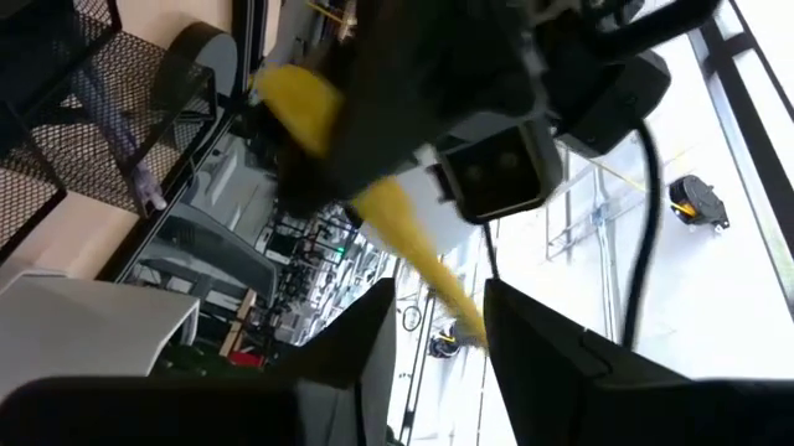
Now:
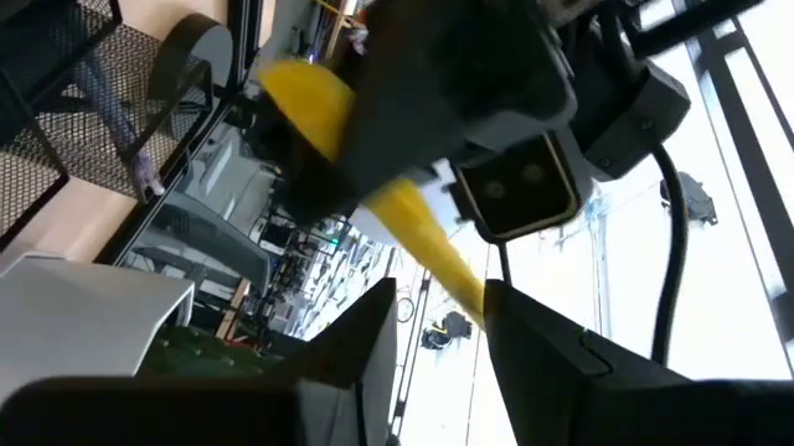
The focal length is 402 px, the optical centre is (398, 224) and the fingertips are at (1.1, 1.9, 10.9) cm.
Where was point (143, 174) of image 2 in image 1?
[143, 187]
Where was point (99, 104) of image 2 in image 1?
[97, 114]
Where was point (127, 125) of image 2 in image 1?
[126, 136]
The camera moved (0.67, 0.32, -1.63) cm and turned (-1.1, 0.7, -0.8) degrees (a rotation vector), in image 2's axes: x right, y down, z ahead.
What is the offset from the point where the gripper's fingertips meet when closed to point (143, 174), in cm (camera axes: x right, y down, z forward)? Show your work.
In image 1: (143, 187)
Lens distortion: small
Corrected for the turn = (143, 187) rotated by (1.1, -0.7, 0.8) degrees = (136, 175)
Parallax in x = 136 - 143 = -7 px, too small to triangulate
Depth ~ 25.0 cm
Right of the camera ~ -16.1 cm
Down from the camera ~ -3.2 cm
Offset = (right, down, depth) - fingertips = (-16.1, -3.2, 25.0) - (1.1, 1.9, 10.9) = (-17.2, -5.1, 14.1) cm
Is that point where the fingertips would close? no
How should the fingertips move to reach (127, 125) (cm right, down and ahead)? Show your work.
In image 1: (126, 136)
Lens distortion: small
Corrected for the turn = (126, 136) rotated by (1.1, -0.7, 0.8) degrees = (119, 123)
Parallax in x = 119 - 127 = -8 px, too small to triangulate
Depth ~ 25.0 cm
Right of the camera ~ -17.1 cm
Down from the camera ~ -6.3 cm
Offset = (right, down, depth) - fingertips = (-17.1, -6.3, 25.0) - (1.1, 1.9, 10.9) = (-18.2, -8.2, 14.1) cm
Is that point where the fingertips would close? no
